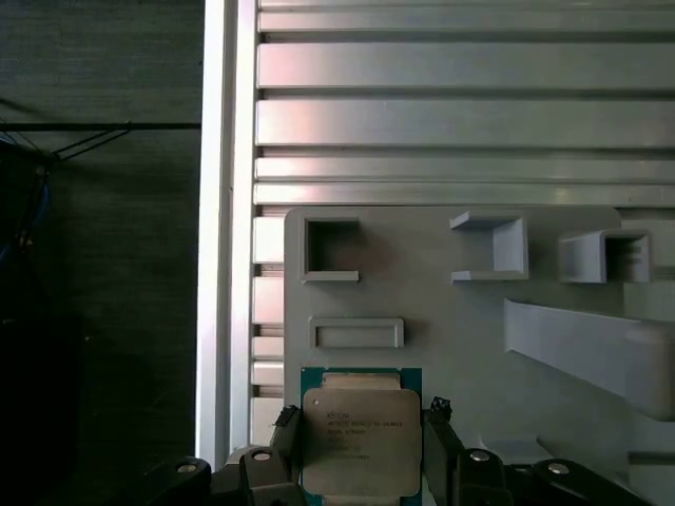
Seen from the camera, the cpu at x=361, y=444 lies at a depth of 152 millimetres.
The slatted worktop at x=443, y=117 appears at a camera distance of 278 millimetres.
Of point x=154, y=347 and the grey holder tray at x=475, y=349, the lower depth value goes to the grey holder tray at x=475, y=349.
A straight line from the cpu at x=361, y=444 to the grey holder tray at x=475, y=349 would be 139 millimetres long.
